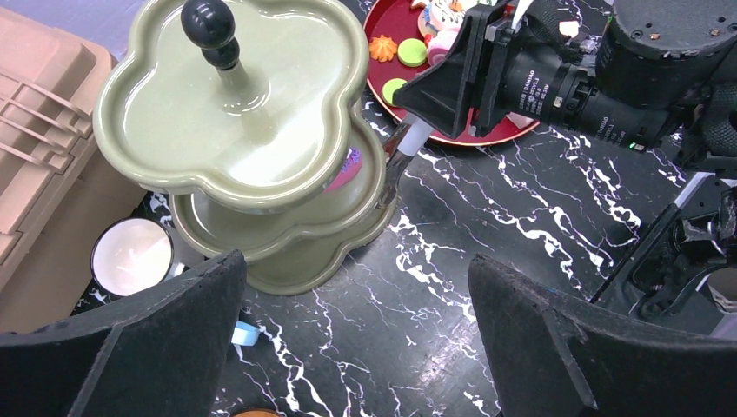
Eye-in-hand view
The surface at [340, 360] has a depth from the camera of 46.2 cm.
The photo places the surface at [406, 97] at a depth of 33.9 cm.
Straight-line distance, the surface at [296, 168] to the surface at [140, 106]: 12.6 cm.
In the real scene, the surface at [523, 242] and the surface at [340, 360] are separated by 28.2 cm, point to point.
